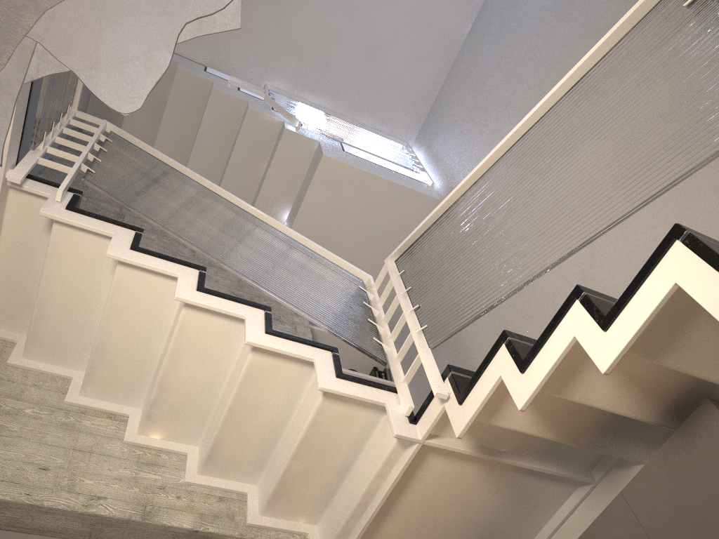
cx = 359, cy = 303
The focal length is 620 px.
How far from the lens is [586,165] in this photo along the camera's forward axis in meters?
1.83

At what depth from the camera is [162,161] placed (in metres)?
3.40

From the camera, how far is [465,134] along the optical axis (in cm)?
494

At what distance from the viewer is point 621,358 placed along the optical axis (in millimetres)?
1589

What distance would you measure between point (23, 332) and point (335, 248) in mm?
2577

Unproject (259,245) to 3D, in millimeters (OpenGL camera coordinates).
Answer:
(-486, 280, -3020)

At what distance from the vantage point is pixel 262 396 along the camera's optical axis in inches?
104

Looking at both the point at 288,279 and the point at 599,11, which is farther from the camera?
the point at 599,11

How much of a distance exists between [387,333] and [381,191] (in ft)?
7.61

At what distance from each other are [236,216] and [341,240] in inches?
77.3

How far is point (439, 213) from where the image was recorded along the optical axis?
2.69 m

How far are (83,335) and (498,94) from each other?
333 centimetres

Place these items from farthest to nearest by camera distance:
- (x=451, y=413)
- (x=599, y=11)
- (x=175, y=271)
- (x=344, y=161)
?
(x=344, y=161)
(x=599, y=11)
(x=175, y=271)
(x=451, y=413)

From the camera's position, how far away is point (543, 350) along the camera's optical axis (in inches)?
73.0

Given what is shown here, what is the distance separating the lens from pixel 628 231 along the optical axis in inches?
116

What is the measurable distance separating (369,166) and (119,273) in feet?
8.96

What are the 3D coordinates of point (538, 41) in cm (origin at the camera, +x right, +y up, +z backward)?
(123, 181, -428)

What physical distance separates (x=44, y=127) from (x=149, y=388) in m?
1.27

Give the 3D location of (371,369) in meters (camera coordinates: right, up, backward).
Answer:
(0.10, -0.53, -5.02)

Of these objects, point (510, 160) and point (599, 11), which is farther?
point (599, 11)

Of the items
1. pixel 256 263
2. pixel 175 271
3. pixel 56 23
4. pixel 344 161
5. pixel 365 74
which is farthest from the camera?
pixel 365 74

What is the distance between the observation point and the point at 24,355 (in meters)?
2.96
